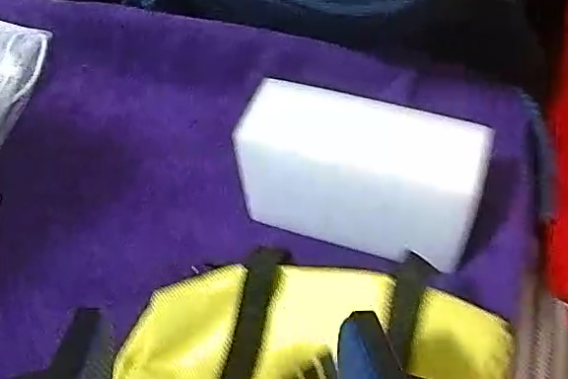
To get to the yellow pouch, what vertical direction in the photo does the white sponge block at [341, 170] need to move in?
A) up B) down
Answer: B
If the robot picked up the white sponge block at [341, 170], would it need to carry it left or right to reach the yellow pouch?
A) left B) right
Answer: A
